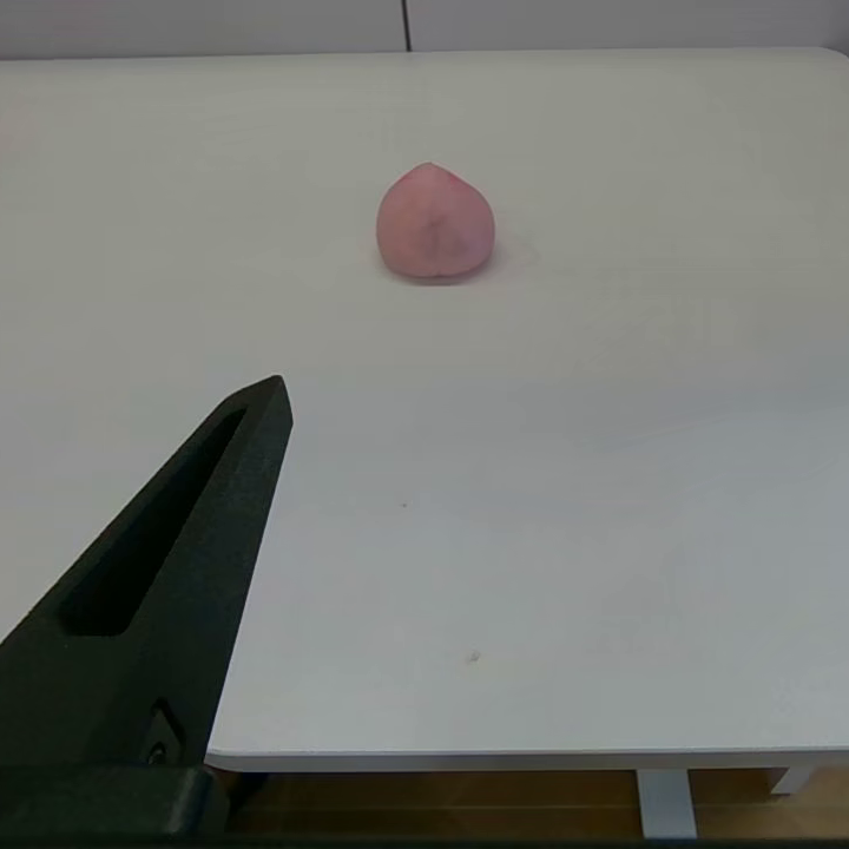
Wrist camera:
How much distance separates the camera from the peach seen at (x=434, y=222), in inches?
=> 15.6
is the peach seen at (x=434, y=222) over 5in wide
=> no
